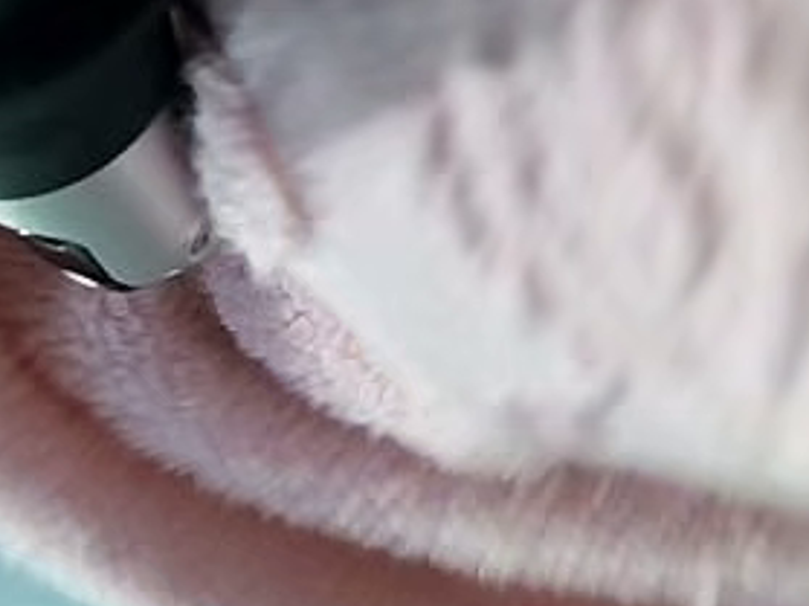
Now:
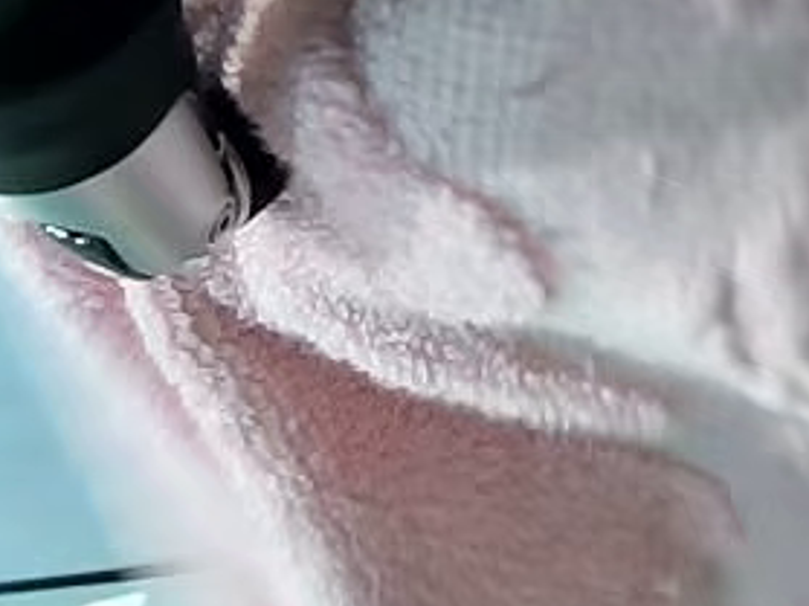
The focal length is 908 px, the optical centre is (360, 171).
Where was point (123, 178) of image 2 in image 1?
moved
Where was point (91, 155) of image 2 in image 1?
on the gripper
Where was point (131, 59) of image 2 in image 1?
on the gripper
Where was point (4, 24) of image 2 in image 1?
on the gripper
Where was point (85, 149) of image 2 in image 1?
on the gripper
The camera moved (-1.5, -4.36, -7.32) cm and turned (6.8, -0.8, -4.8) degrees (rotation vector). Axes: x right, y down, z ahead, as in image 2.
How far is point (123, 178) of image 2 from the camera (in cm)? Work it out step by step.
Same point in image 1: it moved, so can't triangulate
Estimated depth ~ 10.2 cm
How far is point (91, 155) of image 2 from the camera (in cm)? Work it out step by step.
Same point in image 1: it moves with the camera, so can't triangulate
Estimated depth ~ 9.8 cm
